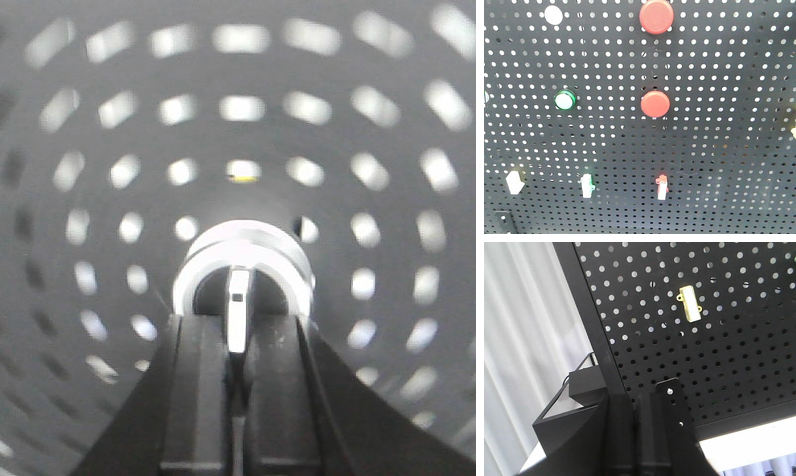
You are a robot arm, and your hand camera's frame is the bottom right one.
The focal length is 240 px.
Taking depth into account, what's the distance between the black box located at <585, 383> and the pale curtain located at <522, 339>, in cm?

~76.6 cm.

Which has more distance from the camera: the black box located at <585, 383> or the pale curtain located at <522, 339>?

The pale curtain.

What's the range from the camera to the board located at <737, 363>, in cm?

~28.4 cm.

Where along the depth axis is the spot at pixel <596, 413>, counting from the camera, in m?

~0.092 m.

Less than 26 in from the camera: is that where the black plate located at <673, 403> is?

Yes.

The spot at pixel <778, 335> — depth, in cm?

~27.5 cm.

